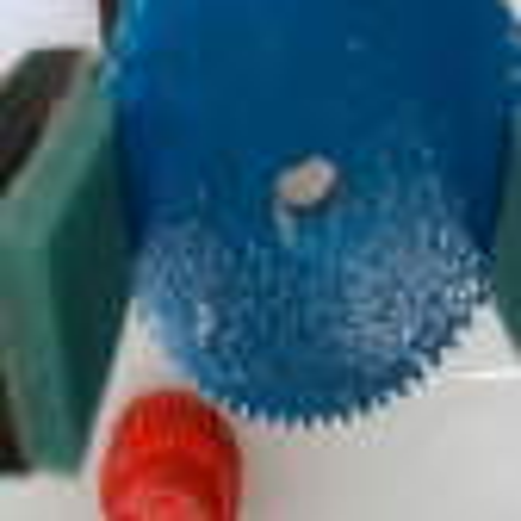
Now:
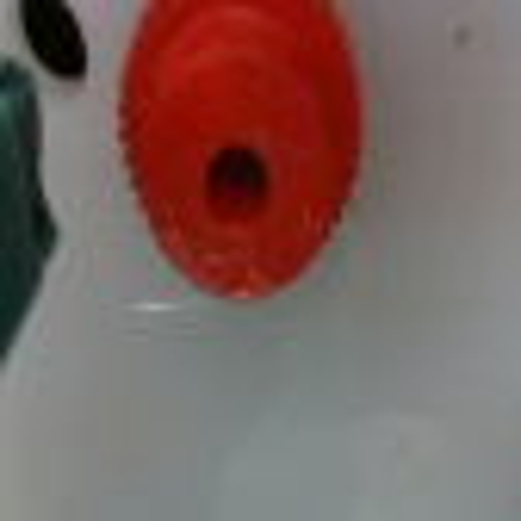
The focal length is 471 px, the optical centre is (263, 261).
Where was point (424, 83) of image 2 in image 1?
out of view
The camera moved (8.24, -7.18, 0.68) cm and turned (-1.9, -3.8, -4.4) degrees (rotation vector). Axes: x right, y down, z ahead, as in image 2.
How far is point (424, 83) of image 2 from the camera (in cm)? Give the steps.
In image 1: out of view, so can't triangulate
Estimated depth ≈ 22.0 cm
